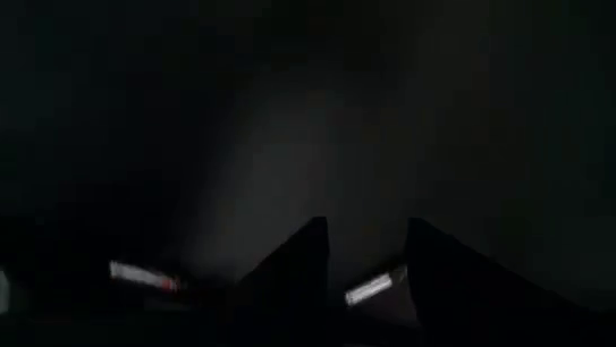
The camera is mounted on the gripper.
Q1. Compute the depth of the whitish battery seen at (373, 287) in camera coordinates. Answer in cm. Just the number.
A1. 23.1

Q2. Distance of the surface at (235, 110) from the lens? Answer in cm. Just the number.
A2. 18.4

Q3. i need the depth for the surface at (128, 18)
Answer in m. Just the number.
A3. 0.164

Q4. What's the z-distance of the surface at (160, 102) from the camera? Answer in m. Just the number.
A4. 0.181

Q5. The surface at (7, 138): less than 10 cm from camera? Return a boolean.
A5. false

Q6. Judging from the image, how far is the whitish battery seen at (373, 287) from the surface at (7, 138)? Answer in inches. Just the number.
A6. 8.4

